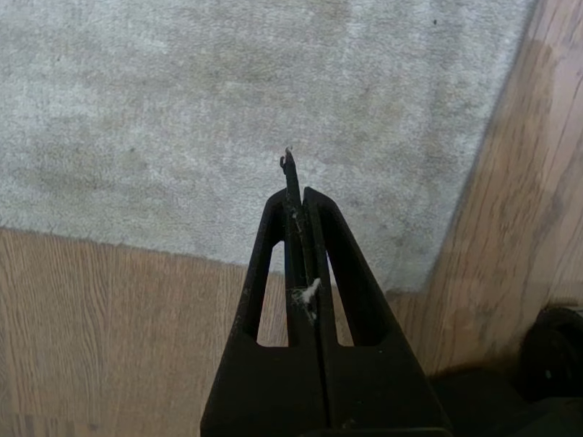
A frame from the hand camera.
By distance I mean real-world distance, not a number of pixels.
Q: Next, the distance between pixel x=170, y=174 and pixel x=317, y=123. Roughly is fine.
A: 16 cm
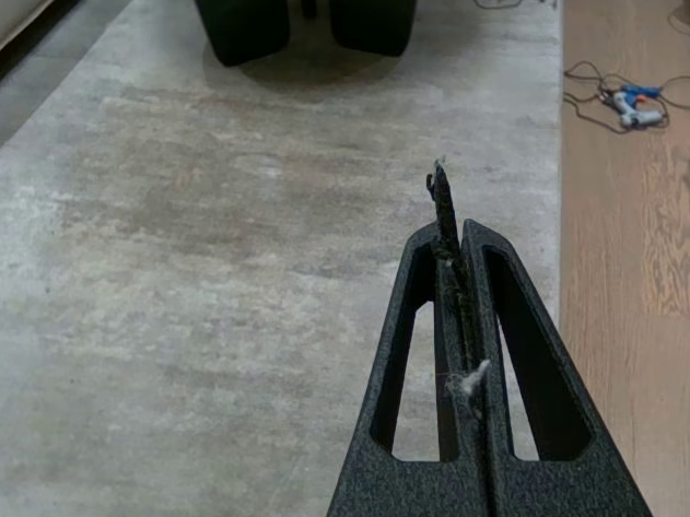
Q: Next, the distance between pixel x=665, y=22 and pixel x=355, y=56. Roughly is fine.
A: 102 cm
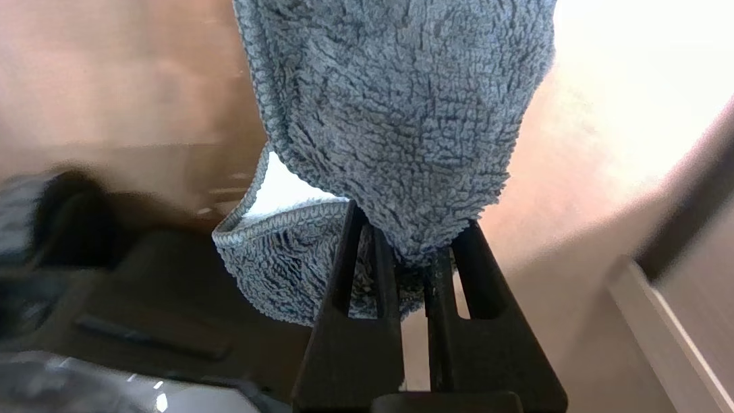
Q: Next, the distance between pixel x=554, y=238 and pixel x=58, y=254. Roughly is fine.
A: 58 cm
